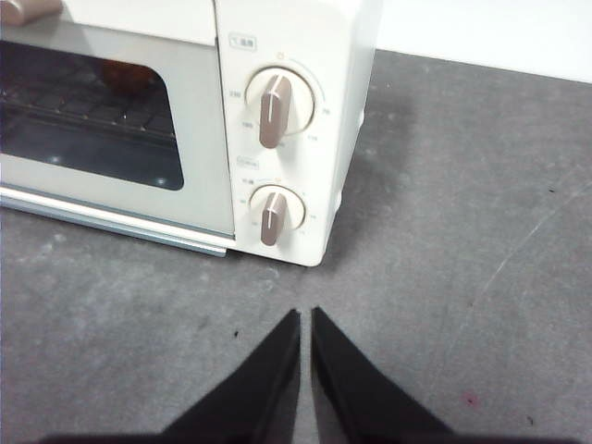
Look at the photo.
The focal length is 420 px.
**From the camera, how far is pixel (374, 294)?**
Around 0.320 m

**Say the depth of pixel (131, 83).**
Around 0.240 m

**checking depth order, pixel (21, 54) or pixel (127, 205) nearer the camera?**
Pixel (21, 54)

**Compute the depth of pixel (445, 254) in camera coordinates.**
Around 0.354 m

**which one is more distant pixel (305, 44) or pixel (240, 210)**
Pixel (240, 210)

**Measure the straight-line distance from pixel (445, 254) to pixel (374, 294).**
Around 0.080 m

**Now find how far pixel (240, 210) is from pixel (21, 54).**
Around 0.156 m

